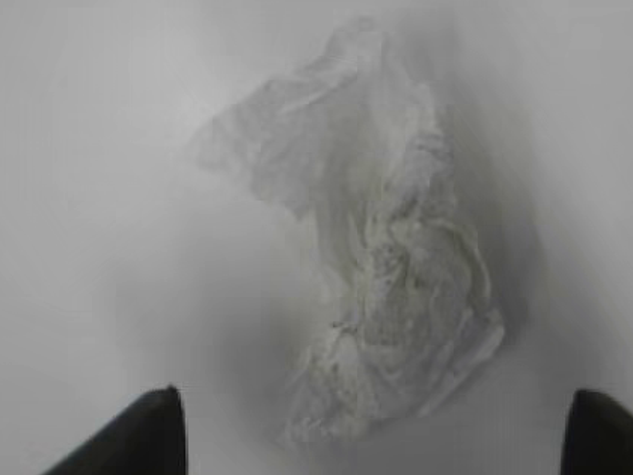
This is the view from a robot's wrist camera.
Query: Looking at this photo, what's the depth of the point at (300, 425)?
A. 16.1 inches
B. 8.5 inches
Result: B
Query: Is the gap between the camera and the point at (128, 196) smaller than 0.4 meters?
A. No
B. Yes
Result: B
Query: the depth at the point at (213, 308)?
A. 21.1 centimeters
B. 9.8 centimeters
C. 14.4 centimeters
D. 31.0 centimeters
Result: A
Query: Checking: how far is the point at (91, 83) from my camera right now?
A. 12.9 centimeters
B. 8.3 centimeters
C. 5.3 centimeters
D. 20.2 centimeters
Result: D
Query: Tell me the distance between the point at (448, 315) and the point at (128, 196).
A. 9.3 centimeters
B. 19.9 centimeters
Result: A
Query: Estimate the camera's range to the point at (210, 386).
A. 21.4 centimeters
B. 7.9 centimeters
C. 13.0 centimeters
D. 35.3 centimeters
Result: A
